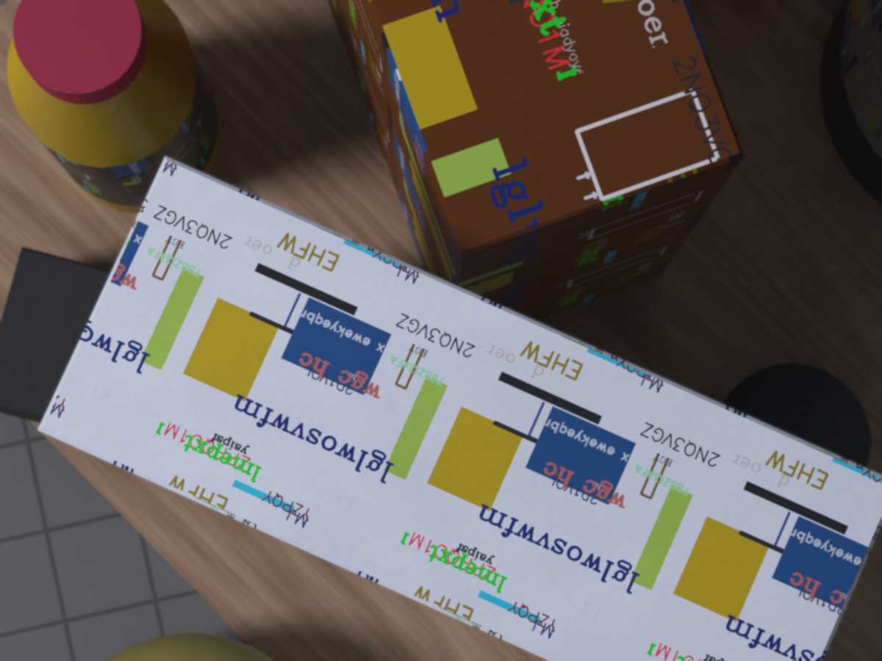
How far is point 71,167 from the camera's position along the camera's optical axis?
0.679 meters

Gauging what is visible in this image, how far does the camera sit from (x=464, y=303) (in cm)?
51.3

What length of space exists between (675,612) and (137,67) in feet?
0.654

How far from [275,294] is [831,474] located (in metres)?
0.114

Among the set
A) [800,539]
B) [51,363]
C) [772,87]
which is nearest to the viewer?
[800,539]

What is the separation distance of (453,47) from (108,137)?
0.427 feet

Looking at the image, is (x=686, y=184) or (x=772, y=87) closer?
(x=686, y=184)

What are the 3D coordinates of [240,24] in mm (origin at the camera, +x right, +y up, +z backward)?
(-57, 88, -748)

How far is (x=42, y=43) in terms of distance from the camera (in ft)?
2.001

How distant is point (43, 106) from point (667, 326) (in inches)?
7.82

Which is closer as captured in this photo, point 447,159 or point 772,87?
point 447,159

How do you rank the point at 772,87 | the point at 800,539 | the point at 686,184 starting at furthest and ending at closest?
1. the point at 772,87
2. the point at 686,184
3. the point at 800,539

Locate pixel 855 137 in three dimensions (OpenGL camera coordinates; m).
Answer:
(0.113, 0.053, -0.716)

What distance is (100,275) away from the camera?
0.697 m

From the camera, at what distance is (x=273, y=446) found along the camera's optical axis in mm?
510

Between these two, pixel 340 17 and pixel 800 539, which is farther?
pixel 340 17

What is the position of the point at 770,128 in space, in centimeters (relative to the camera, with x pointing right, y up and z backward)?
(9.4, 5.8, -74.5)

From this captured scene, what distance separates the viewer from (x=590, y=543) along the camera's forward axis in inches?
19.99

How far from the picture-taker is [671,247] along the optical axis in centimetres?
67.3

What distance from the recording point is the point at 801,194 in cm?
74.3

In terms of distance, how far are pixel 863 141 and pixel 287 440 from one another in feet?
0.844

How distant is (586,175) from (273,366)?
79 millimetres

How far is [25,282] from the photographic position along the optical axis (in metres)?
0.697
